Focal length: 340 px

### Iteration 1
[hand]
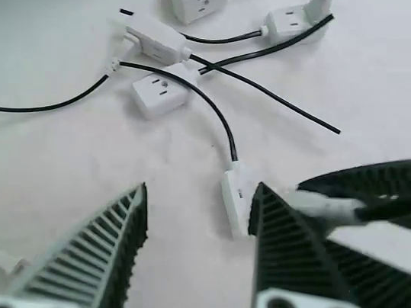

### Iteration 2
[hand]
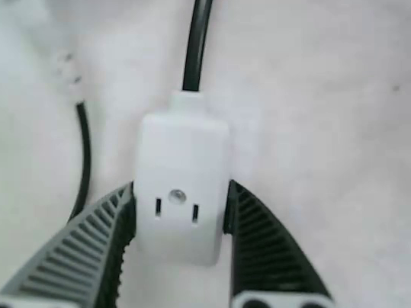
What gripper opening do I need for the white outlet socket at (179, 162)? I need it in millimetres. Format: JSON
{"result_mm": 28}

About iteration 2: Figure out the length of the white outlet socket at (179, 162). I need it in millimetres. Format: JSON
{"result_mm": 53}

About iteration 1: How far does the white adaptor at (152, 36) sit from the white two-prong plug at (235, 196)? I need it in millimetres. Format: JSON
{"result_mm": 145}

